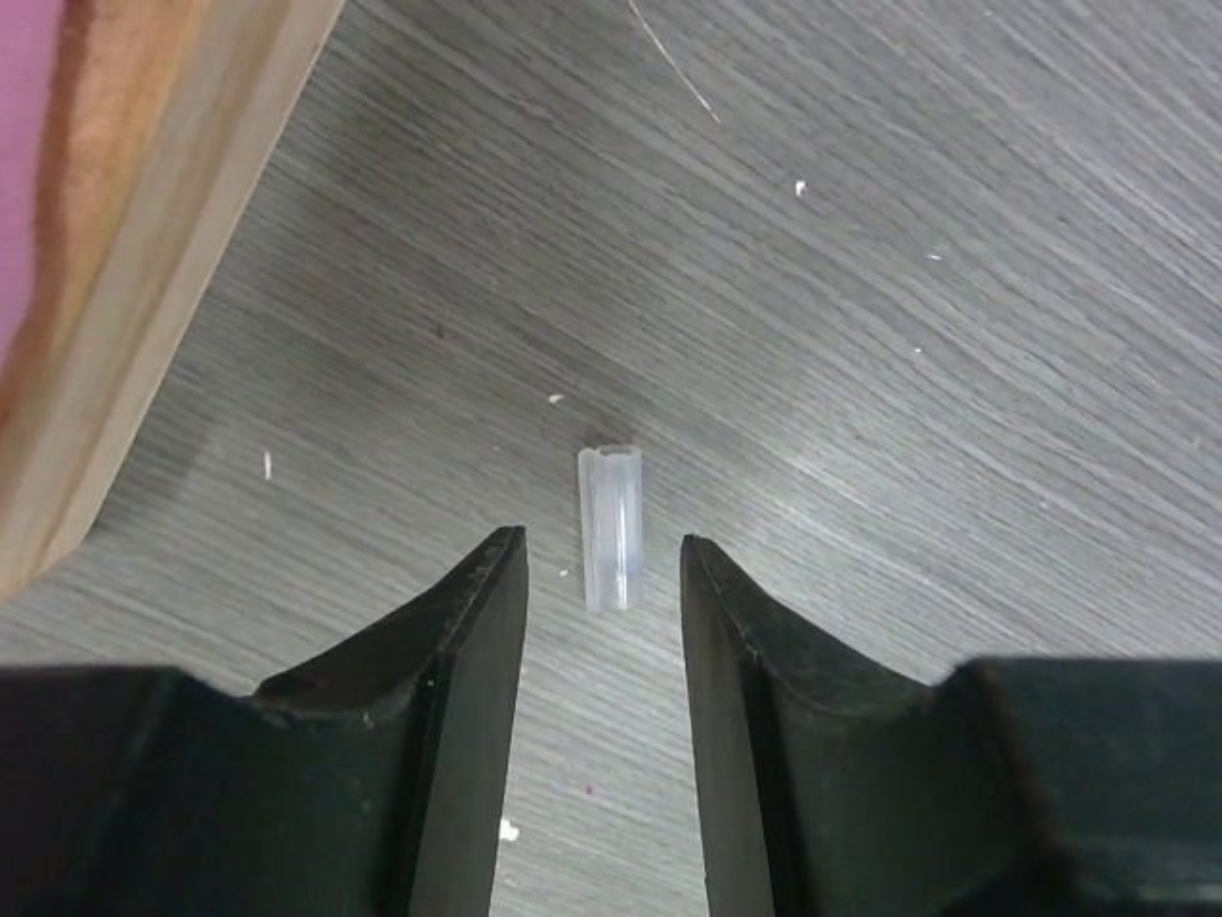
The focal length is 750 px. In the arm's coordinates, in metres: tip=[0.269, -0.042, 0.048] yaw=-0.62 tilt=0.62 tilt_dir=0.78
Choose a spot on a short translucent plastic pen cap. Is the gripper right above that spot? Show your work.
Short translucent plastic pen cap: pixel (608, 469)
Going straight down, the gripper lands at: (584, 493)
Gap right in the picture ~ 0.005 m
Gap up in the picture ~ 0.006 m
Picture right, in the arm's axes = (cos(yaw), sin(yaw)) = (cos(-0.62), sin(-0.62)) = (0.814, -0.581)
Picture up, in the arm's axes = (-sin(yaw), cos(yaw)) = (0.581, 0.814)
Move = gap right * picture right + gap up * picture up = 0.005 * (0.814, -0.581) + 0.006 * (0.581, 0.814) = (0.008, 0.002) m
New position = tip + move = (0.269, -0.042) + (0.008, 0.002) = (0.277, -0.040) m
Length of the move = sqrt(0.008**2 + 0.002**2) = 0.008 m
Lined up (within 0.02 m)? 0.008 < 0.02, so yes
